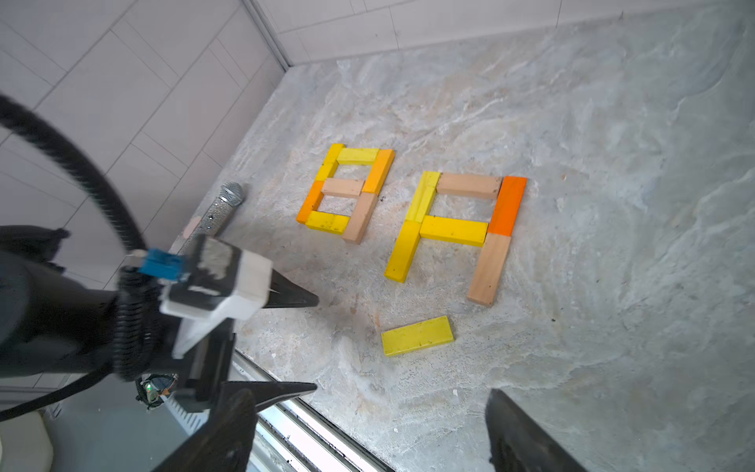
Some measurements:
[request] Hey, is the orange bar seen at (512, 189) within 6.3 in of your fingertips right now? Write 1 for yes and 0 for no.
[reply] 0
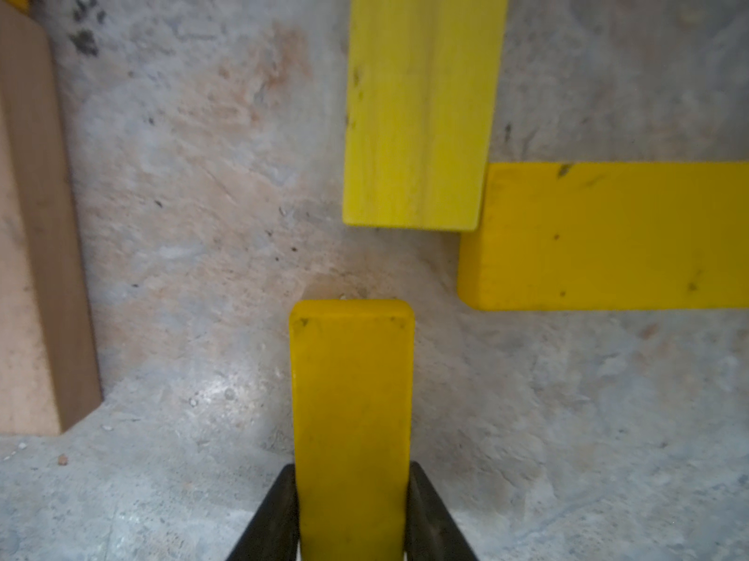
[request] Hey, is the yellow building block seen at (425, 47) within 7.1 in of your fingertips right now? Write 1 for yes and 0 for no.
[reply] 1
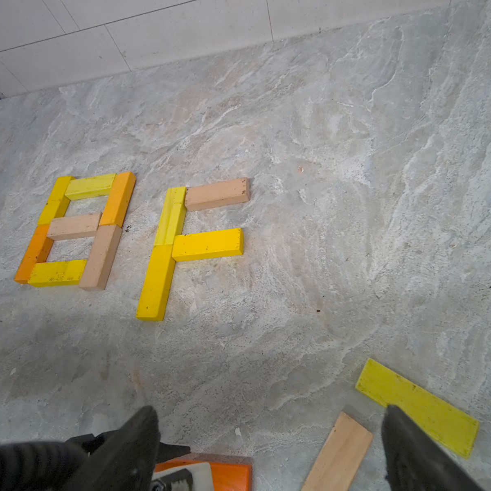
[request] Hey, is the tan block seen at (224, 193) within 8 in of your fingertips right now? Write 1 for yes and 0 for no.
[reply] 0
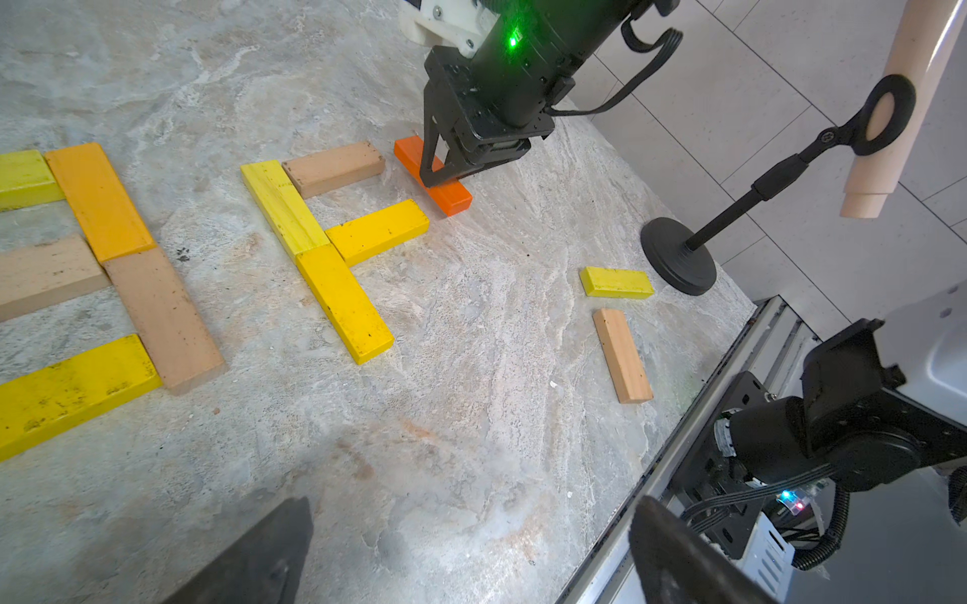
[request] Hey, is the yellow bar seen at (287, 212) within 21 in of your fingertips right now? Write 1 for yes and 0 for no.
[reply] 1
